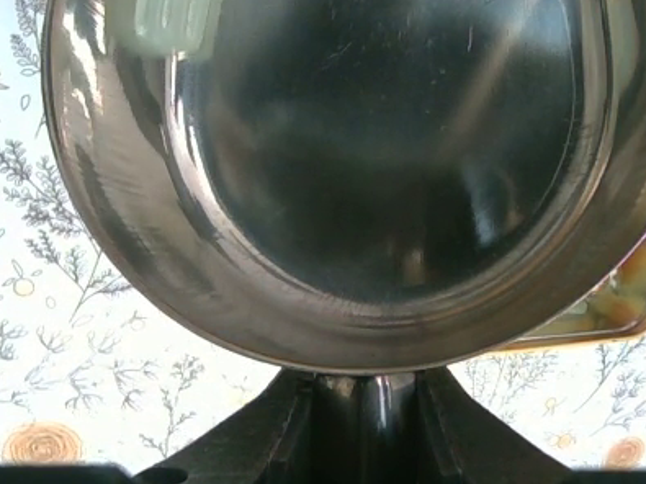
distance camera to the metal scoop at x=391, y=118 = 5.2 inches
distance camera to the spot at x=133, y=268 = 4.4 inches
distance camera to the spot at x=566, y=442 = 17.7 inches
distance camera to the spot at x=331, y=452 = 4.3 inches
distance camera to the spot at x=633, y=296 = 14.3 inches
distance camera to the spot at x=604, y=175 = 4.9 inches
